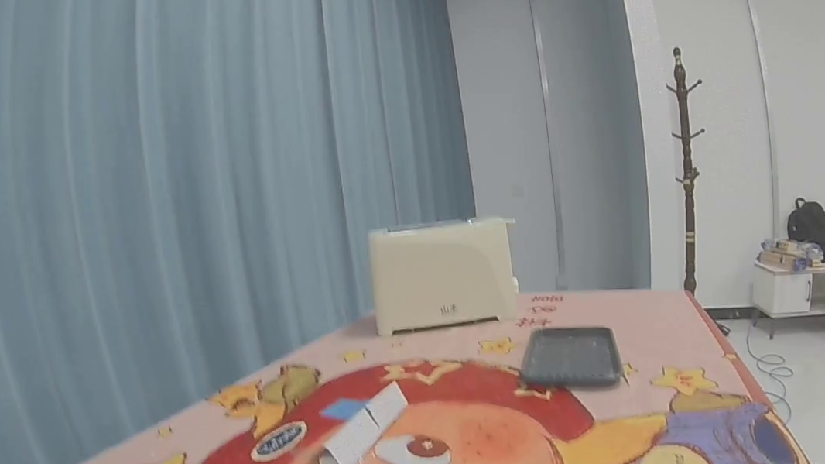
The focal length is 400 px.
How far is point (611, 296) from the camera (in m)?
0.687
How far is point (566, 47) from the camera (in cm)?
251.5
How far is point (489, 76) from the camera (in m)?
2.757
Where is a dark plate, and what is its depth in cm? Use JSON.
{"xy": [572, 354], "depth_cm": 44.9}
